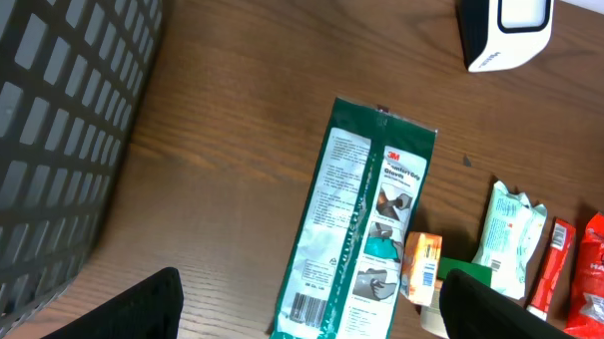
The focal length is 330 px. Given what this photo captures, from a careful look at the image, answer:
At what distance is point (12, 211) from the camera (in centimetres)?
18.1

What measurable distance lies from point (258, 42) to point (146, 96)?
14.5cm

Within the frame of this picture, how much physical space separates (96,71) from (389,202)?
0.311 metres

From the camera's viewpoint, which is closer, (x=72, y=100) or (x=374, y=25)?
(x=72, y=100)

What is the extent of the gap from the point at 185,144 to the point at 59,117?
172 millimetres

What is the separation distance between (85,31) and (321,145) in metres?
0.255

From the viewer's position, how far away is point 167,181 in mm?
365

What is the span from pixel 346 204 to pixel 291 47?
0.205 meters

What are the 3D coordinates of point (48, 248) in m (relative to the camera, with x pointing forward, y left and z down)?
(0.232, 0.181, 0.057)

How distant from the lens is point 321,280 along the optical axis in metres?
0.364

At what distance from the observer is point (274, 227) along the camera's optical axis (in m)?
0.376

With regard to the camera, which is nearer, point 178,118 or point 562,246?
point 178,118

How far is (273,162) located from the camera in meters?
0.384

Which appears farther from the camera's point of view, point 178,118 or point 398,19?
point 398,19

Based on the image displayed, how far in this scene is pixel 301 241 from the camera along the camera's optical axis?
14.62 inches

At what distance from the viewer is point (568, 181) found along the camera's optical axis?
0.439 meters

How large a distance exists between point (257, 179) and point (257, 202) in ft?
0.087

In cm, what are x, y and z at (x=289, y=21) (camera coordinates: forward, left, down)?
(40.6, 1.6, -18.5)

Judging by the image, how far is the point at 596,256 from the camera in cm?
40.0

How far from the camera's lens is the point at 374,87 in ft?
1.354

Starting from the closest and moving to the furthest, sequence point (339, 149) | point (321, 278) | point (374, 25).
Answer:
point (321, 278), point (339, 149), point (374, 25)

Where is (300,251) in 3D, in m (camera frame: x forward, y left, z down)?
(0.369, 0.002, 0.094)

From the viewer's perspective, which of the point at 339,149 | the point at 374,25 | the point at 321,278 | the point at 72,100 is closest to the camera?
the point at 72,100
